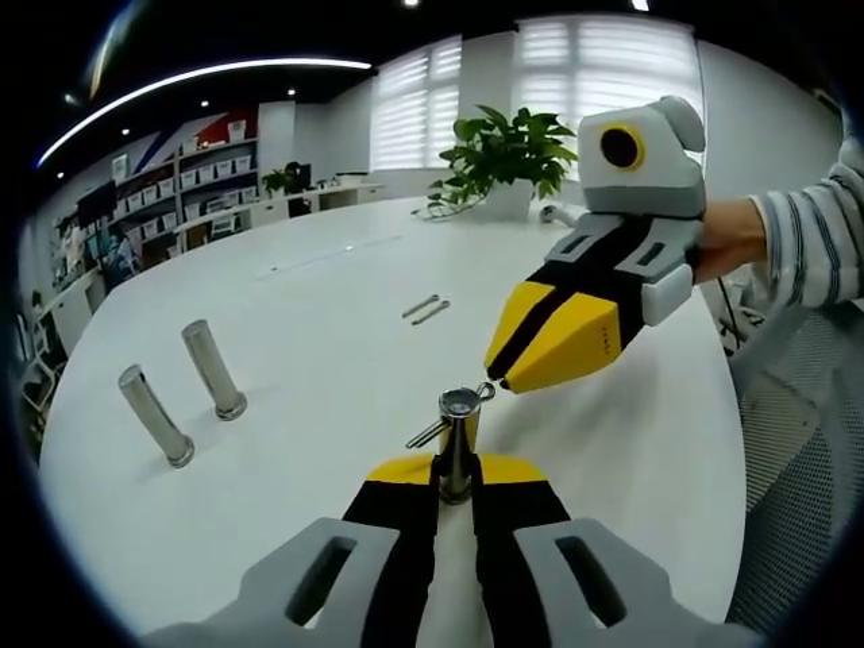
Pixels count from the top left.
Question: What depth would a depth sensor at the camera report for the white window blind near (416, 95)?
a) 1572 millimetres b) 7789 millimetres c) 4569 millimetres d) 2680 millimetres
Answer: d) 2680 millimetres

